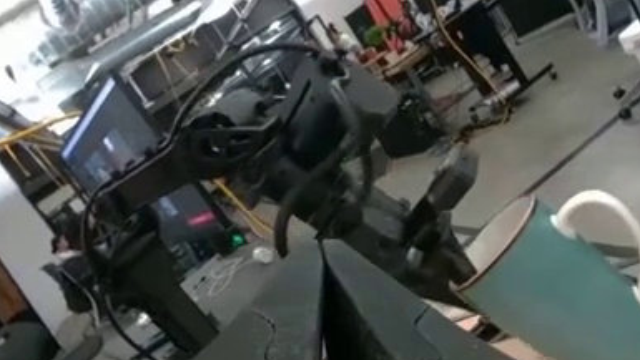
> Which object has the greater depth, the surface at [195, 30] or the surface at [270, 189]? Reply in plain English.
That's the surface at [195, 30].
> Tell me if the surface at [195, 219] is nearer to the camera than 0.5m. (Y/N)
N.
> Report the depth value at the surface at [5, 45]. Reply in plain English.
It's roughly 3.81m from the lens.
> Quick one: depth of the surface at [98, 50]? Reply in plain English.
4.59m or so.
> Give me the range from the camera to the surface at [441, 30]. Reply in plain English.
Roughly 4.49m.
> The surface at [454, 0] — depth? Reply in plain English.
Roughly 4.47m.
